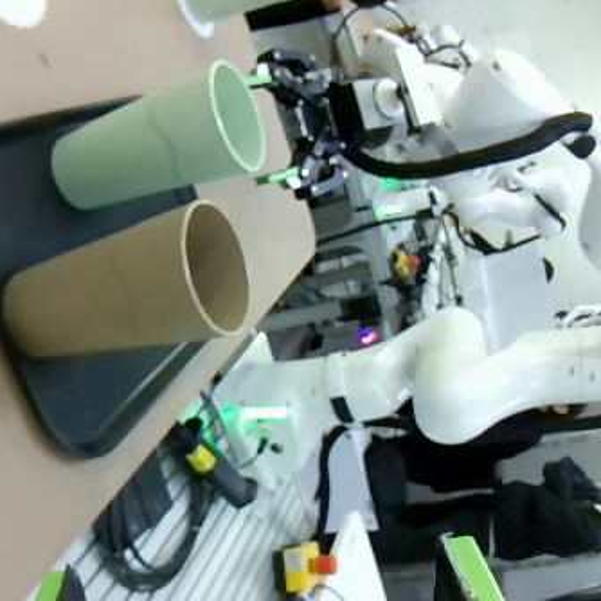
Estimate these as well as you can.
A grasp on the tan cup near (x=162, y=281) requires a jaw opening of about 7 centimetres.
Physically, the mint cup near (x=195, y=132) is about 16 centimetres in length.
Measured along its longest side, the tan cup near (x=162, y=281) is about 16 centimetres.
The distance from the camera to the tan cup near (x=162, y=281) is 36 centimetres.
